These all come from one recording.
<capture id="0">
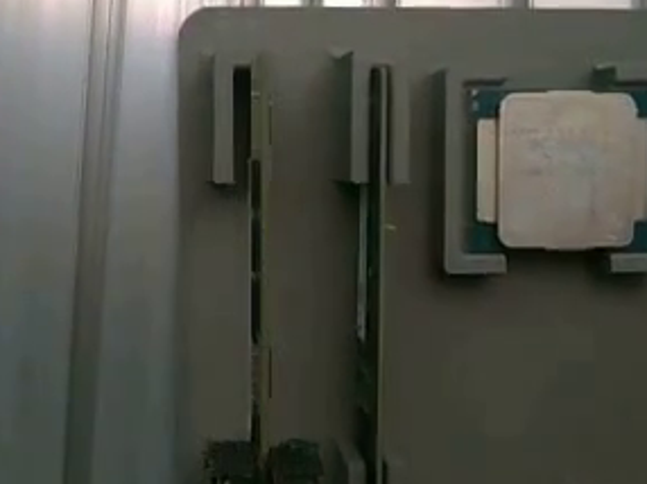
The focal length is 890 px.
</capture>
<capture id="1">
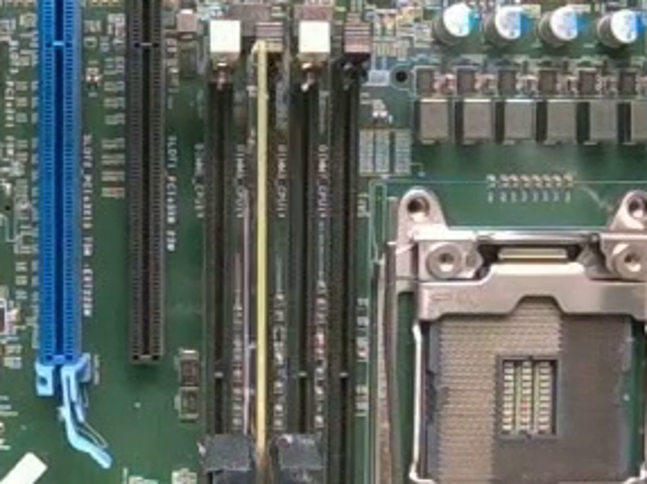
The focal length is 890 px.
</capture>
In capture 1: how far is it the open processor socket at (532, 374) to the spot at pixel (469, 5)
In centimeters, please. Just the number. 9.4
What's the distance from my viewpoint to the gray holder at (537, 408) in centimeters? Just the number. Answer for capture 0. 27.5
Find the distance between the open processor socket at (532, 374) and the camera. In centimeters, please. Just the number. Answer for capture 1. 23.6
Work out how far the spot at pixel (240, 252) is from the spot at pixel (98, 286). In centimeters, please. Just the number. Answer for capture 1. 3.6
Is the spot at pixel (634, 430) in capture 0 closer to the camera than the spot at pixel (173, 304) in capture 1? no
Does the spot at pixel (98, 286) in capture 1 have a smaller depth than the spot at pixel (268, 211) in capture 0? yes
